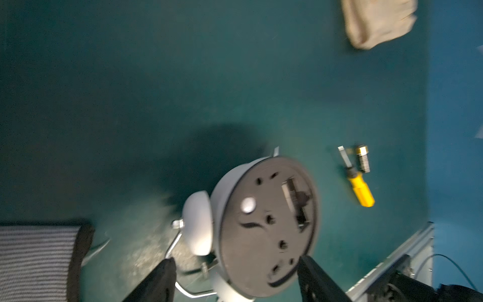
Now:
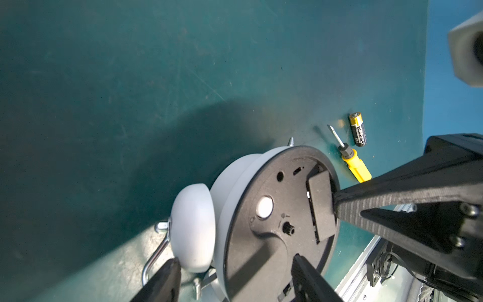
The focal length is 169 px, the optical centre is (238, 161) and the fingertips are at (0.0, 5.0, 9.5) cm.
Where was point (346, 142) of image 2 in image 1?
[352, 165]
